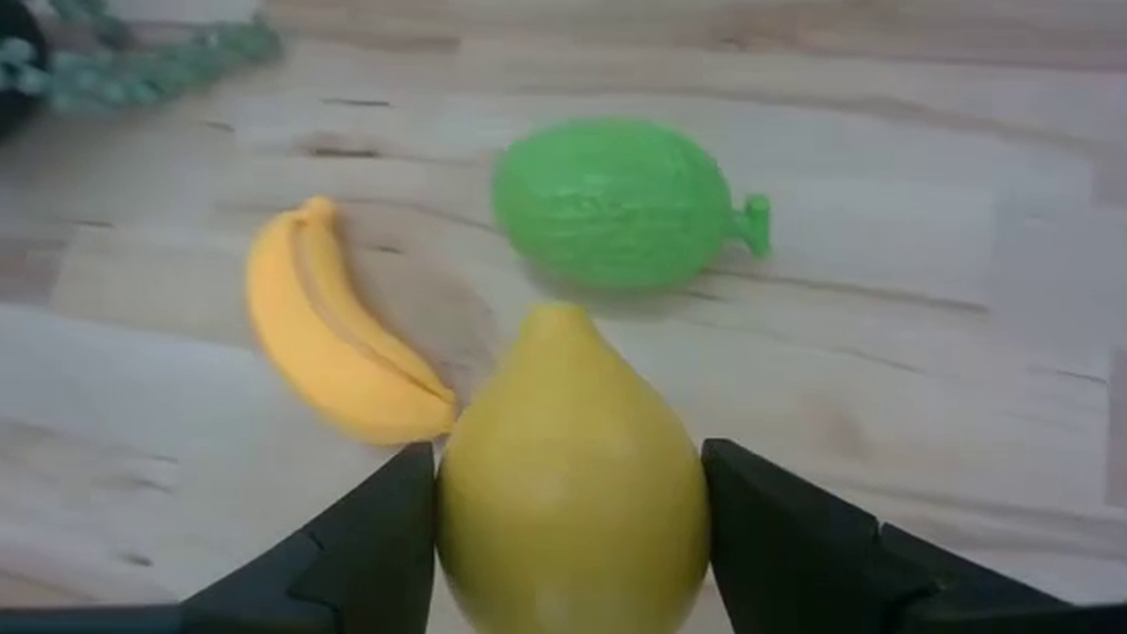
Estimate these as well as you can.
Moving the yellow banana over to the yellow plastic lemon requires a horizontal shift in the frame to the right.
If the robot picked up the yellow banana, it would carry it to the lime-green fruit located at (614,213) by moving it to the right in the frame.
the yellow plastic lemon is the destination; in depth from the camera, the lime-green fruit located at (614,213) goes closer
In distance from the camera, the yellow plastic lemon compared with the yellow banana is closer.
Along the image's vertical axis, the lime-green fruit located at (614,213) is displaced from the yellow plastic lemon in this direction: up.
